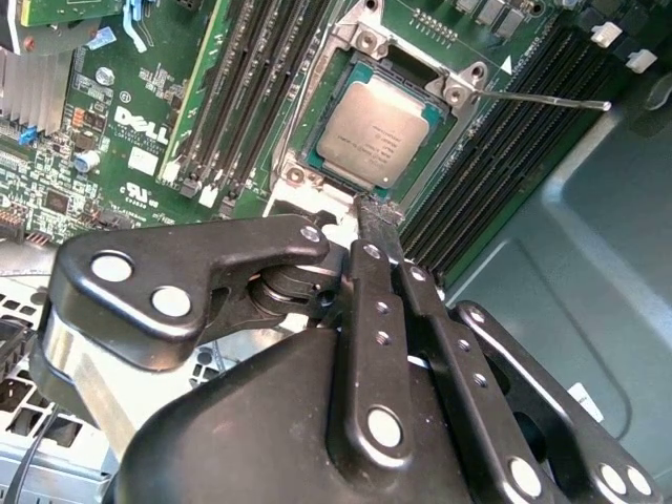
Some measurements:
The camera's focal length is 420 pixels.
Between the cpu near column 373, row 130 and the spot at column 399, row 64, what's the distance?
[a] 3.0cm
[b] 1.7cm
a

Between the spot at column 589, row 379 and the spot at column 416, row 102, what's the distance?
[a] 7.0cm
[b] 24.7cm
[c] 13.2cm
c

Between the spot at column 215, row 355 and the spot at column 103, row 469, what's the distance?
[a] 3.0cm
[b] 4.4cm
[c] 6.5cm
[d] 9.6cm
d

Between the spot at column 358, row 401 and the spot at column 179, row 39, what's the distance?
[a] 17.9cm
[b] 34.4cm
a

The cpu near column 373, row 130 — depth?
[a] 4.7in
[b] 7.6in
b

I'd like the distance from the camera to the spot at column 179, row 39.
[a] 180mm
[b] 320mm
a

